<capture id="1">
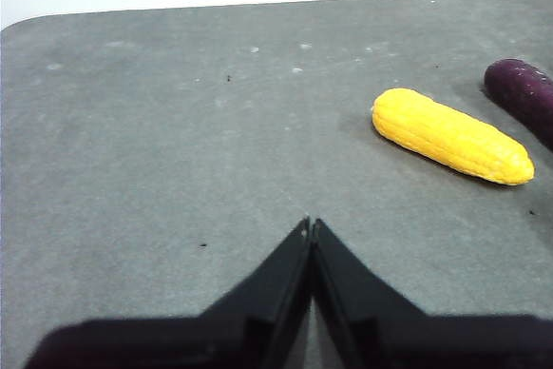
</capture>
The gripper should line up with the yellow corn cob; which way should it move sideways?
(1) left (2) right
(2) right
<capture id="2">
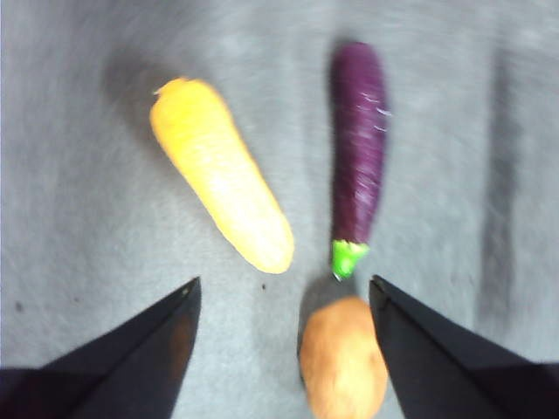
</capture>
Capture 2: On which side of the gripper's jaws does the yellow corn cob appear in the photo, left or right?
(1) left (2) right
(1) left
